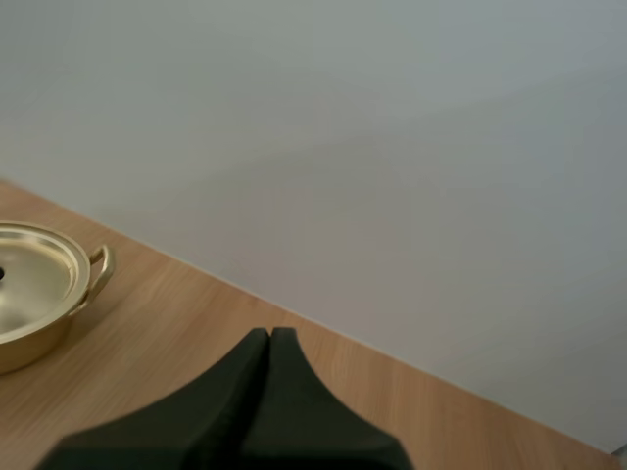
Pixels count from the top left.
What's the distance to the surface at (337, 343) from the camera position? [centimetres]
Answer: It's about 52.3 centimetres away.
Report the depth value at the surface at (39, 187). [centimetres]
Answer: 55.4 centimetres.
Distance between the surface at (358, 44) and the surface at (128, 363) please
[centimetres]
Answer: Estimated: 40.0 centimetres.
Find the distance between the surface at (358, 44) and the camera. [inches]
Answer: 14.0 inches, roughly.
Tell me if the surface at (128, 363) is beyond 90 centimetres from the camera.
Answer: no
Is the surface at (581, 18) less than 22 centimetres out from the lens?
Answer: no
